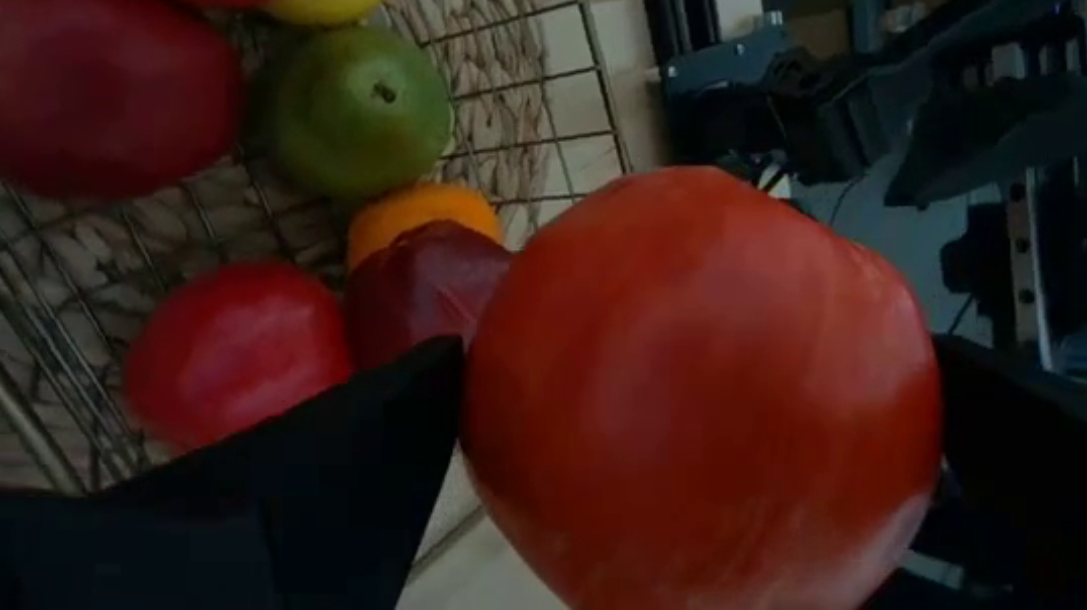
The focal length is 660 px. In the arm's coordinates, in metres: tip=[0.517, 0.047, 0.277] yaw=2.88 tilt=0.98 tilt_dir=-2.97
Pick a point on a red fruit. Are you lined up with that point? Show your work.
Red fruit: pixel (704, 378)
Going straight down, the gripper lands at: (210, 308)
Gap right in the picture ≈ -0.026 m (as if seen from straight overhead; perspective puts the point's pixel right of the landing spot)
Gap up in the picture ≈ 0.003 m
Picture right, in the arm's axes = (cos(yaw), sin(yaw)) = (cos(2.88), sin(2.88)) = (-0.966, 0.259)
Picture up, in the arm's axes = (-sin(yaw), cos(yaw)) = (-0.259, -0.966)
Move = gap right × picture right + gap up × picture up = -0.026 × (-0.966, 0.259) + 0.003 × (-0.259, -0.966) = (0.024, -0.010) m
New position = tip + move = (0.517, 0.047) + (0.024, -0.010) = (0.541, 0.037) m
Distance to move = √(0.024² + (-0.010)²) = 0.026 m
Lined up (within 0.02 m)? 0.026 ≥ 0.02, so no
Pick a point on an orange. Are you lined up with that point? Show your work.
Orange: pixel (429, 202)
Going straight down, the gripper lands at: (210, 308)
Gap right in the picture ≈ 0.090 m
Gap up in the picture ≈ 0.044 m
Picture right, in the arm's axes = (cos(yaw), sin(yaw)) = (cos(2.88), sin(2.88)) = (-0.966, 0.259)
Picture up, in the arm's axes = (-sin(yaw), cos(yaw)) = (-0.259, -0.966)
Move = gap right × picture right + gap up × picture up = 0.090 × (-0.966, 0.259) + 0.044 × (-0.259, -0.966) = (-0.098, -0.019) m
New position = tip + move = (0.517, 0.047) + (-0.098, -0.019) = (0.419, 0.028) m
Distance to move = √((-0.098)² + (-0.019)²) = 0.100 m
Lined up (within 0.02 m)? 0.100 ≥ 0.02, so no
